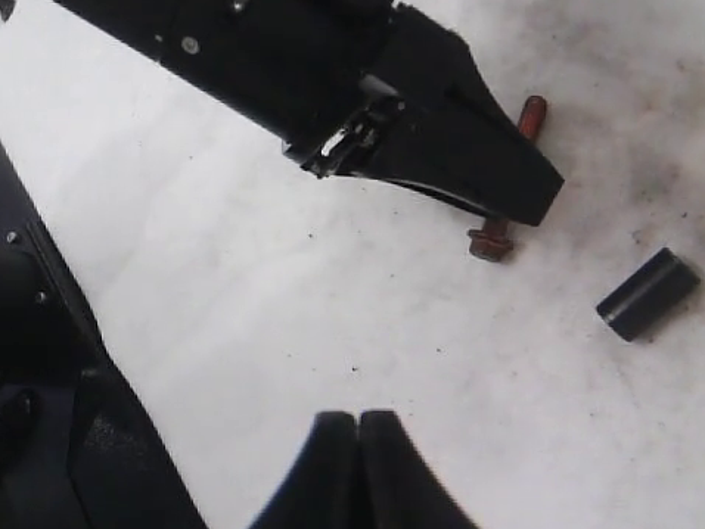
So how far is the point at (x=555, y=358) from the point at (x=353, y=461)?
1) 21.0 cm
2) 40.9 cm
1)
So how far is the point at (x=185, y=201) from the point at (x=456, y=131)?
1) 208.0 cm
2) 25.8 cm
3) 51.8 cm
4) 103.8 cm
2)
So how far is the point at (x=27, y=439) from the point at (x=64, y=226)?
1) 15.3 cm
2) 7.7 cm
3) 3.9 cm
4) 30.4 cm
1)
what depth is the point at (x=185, y=201) at
1) 26.6 cm
2) 45.2 cm
3) 15.6 cm
4) 9.2 cm
2)
